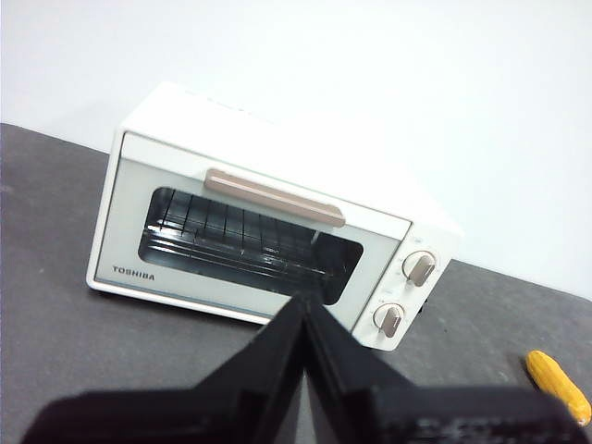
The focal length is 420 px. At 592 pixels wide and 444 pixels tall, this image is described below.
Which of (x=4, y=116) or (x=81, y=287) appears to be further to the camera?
(x=4, y=116)

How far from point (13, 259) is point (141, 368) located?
0.657 ft

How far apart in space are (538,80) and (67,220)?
84.2 centimetres

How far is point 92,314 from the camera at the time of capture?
43.7 centimetres

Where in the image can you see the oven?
(267, 230)

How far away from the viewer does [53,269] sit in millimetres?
472

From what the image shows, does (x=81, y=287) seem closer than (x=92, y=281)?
No

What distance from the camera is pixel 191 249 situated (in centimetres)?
43.1

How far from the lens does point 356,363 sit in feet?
0.28

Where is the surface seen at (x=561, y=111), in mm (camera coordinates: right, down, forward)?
(511, -221, 837)

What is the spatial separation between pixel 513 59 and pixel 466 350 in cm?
53.4

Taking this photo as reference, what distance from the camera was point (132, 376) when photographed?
1.283ft

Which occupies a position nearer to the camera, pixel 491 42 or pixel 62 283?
pixel 62 283

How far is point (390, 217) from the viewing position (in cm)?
42.9

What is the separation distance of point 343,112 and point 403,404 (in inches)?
30.53

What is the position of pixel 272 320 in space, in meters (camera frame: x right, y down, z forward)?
(-0.008, 0.026, 0.110)

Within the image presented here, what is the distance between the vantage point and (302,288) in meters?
0.47

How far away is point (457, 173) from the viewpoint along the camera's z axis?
87.5 cm
